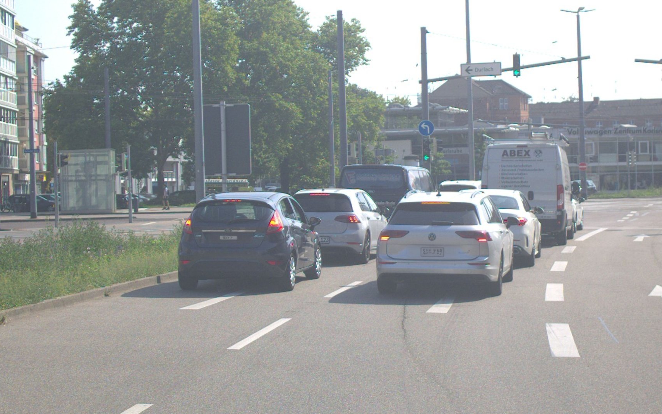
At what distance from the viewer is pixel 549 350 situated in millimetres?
12612

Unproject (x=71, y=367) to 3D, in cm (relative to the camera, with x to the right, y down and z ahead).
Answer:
(-220, 136, 1128)

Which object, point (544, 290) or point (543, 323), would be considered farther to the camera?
point (544, 290)

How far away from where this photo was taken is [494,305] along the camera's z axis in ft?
56.5

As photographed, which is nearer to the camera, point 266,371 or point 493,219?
point 266,371

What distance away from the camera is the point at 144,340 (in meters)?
12.9

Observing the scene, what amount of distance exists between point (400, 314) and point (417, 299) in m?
1.78

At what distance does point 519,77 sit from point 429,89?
3.32m

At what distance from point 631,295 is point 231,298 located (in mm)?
5675

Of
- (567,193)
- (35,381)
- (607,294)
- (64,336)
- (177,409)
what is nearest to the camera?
(177,409)

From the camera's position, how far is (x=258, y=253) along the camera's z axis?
1873 cm

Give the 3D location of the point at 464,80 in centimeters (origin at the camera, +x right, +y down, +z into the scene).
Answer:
(493, -462, 4890)

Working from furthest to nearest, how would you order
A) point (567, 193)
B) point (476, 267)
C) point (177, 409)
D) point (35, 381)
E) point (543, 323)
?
point (567, 193)
point (476, 267)
point (543, 323)
point (35, 381)
point (177, 409)

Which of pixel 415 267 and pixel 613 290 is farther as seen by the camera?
pixel 613 290

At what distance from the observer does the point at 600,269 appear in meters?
24.0

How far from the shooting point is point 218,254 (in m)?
18.9

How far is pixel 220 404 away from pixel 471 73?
132ft

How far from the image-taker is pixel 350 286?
66.1 ft

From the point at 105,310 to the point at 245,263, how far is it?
304 cm

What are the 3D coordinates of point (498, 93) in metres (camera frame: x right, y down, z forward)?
(6.16, -4.15, 48.89)

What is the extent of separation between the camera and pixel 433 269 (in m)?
17.7

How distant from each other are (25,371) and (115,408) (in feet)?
6.73

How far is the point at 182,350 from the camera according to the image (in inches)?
484
